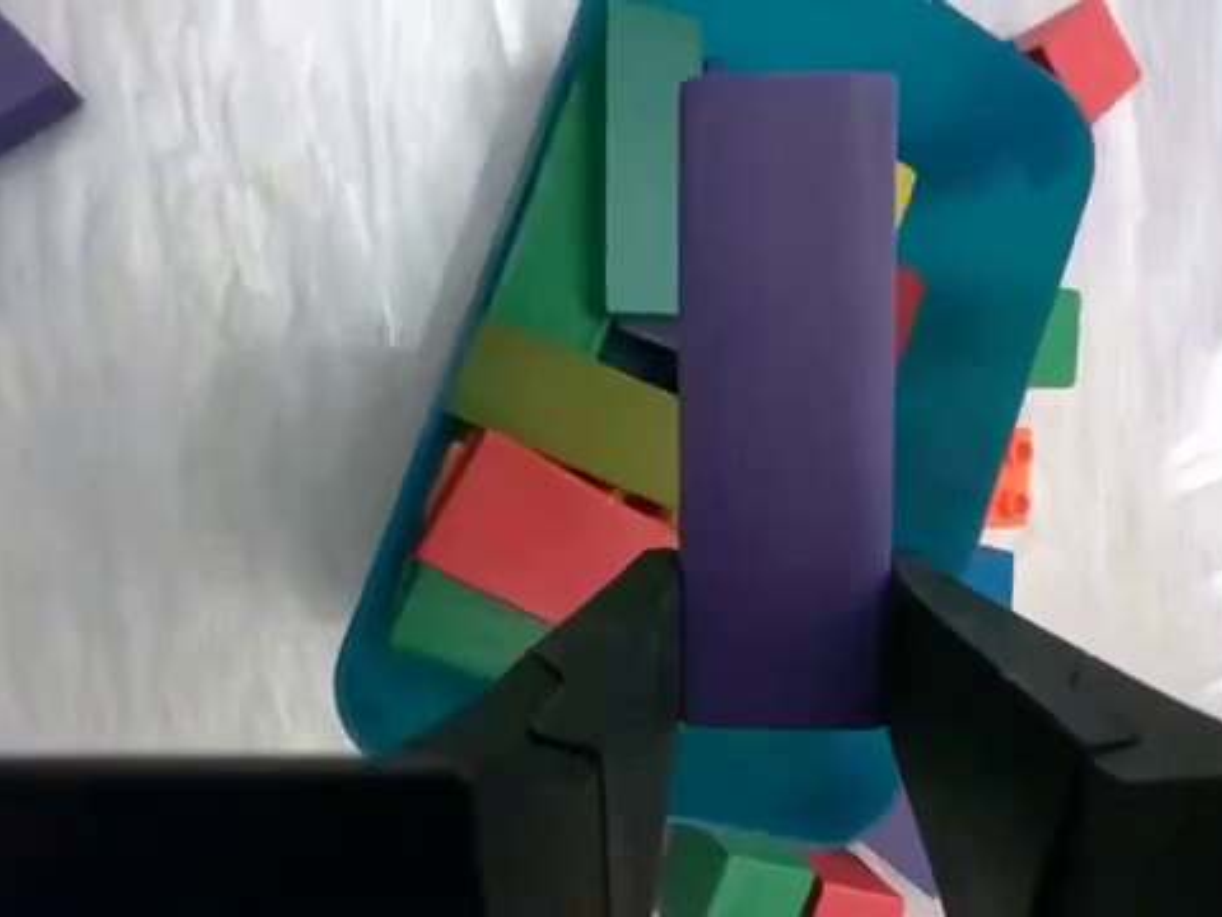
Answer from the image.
estimated width of the long purple block:
2.4 cm
longest extent of the long purple block:
7.2 cm
range to the teal tray:
16.6 cm
